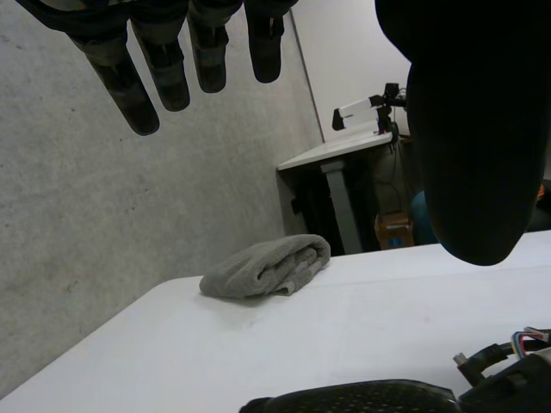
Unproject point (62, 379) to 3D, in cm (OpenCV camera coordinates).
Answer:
(-35.1, 27.9, 54.9)

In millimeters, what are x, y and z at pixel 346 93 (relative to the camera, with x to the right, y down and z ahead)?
(523, -867, 2514)

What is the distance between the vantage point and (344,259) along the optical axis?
68.3 cm

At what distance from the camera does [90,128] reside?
792mm

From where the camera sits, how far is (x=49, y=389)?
1.741 ft

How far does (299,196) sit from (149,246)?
1.215 metres

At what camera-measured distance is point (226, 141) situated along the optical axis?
1358mm

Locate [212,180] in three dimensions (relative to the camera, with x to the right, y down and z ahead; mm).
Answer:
(-230, -105, 1214)

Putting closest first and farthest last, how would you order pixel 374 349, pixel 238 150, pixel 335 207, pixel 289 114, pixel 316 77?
pixel 374 349, pixel 238 150, pixel 335 207, pixel 289 114, pixel 316 77

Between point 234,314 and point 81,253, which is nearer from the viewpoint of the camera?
point 234,314

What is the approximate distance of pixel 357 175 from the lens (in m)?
1.854

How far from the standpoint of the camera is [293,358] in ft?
1.401

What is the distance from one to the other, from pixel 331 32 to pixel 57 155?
2.266 metres

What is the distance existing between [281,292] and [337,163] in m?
1.157

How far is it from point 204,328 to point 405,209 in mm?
2046

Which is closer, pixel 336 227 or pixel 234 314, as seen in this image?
pixel 234 314

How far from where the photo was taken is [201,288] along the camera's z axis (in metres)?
0.716

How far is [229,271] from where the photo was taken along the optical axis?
65.8cm

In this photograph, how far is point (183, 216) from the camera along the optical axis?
1.036 metres

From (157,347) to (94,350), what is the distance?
0.153 meters

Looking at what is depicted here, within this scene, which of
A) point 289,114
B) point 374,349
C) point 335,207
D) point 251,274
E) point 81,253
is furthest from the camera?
point 289,114

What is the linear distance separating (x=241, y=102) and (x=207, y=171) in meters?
0.494

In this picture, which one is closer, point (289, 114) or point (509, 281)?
point (509, 281)
